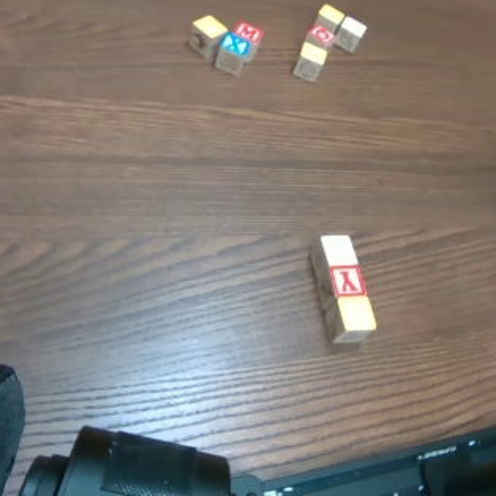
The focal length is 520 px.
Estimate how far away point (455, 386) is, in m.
0.462
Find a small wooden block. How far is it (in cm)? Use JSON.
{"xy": [207, 27], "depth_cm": 58.3}
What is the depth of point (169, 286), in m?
0.424
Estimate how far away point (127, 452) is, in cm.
20.7
